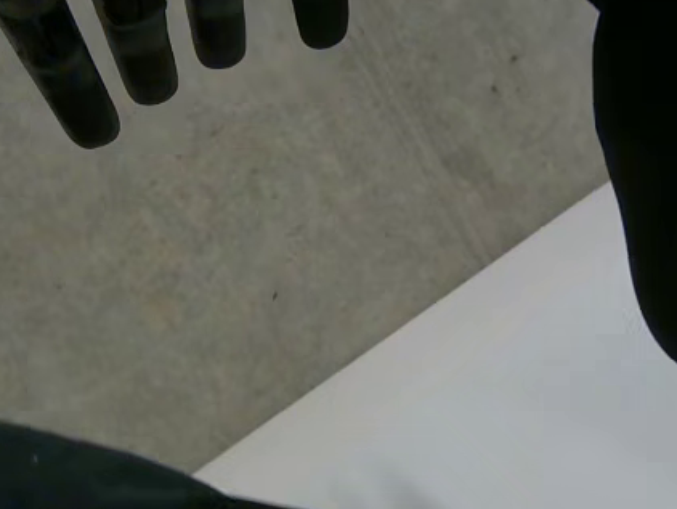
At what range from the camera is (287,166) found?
2.030ft

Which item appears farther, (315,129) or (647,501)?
(315,129)

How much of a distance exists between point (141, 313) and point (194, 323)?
0.050 meters

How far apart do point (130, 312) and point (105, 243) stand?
0.068m

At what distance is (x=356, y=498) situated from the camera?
1.321ft

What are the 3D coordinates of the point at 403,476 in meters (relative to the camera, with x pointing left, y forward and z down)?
(-0.041, 0.396, 0.142)

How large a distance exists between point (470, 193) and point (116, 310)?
374 mm

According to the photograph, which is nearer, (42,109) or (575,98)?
(42,109)

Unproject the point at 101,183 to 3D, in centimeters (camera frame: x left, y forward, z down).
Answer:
(21.7, 57.9, -6.4)

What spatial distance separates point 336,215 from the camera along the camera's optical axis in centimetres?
63.2

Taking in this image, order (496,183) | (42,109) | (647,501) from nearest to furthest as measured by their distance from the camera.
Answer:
(647,501)
(42,109)
(496,183)

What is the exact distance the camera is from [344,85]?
24.76 inches

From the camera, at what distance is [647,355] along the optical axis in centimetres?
35.7

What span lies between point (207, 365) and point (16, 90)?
0.300 metres

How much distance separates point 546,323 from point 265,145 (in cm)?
31.1

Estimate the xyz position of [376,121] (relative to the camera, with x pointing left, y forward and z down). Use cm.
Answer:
(-3.8, 63.8, -13.3)

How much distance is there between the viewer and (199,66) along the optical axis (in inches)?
23.45

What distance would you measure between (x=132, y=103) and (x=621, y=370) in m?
0.464

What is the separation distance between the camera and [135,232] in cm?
58.8

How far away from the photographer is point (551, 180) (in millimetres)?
686

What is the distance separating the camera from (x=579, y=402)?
1.169ft

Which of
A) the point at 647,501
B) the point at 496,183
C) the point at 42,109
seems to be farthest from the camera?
the point at 496,183
